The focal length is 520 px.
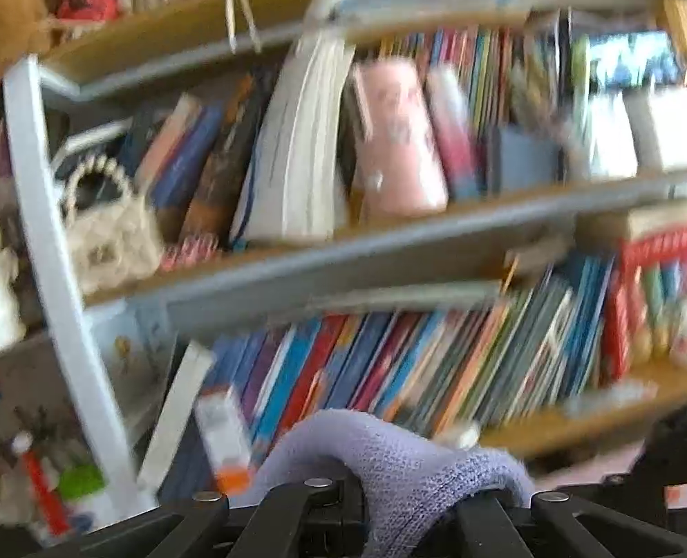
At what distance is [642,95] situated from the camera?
514mm

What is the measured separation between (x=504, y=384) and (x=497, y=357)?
0.116 feet

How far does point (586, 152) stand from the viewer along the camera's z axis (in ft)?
1.68

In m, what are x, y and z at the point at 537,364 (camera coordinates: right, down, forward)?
(0.249, 0.108, 0.625)

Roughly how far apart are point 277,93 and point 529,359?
1.454ft

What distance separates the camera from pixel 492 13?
1.792 ft

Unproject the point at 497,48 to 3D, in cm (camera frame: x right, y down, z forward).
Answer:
(18.6, -29.2, 58.0)

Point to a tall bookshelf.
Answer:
(450,243)

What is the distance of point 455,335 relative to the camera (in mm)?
628

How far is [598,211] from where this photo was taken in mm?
672

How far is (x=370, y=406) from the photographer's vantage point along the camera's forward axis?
61.3 centimetres

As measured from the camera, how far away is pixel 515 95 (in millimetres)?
569

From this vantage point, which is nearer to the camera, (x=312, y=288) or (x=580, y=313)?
(x=580, y=313)

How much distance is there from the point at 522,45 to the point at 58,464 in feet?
2.84

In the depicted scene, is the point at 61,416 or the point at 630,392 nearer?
the point at 630,392

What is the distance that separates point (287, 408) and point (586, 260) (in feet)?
1.43

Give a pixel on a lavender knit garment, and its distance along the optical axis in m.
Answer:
[381, 479], 0.101 m

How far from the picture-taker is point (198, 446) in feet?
1.90

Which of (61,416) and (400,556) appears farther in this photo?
(61,416)
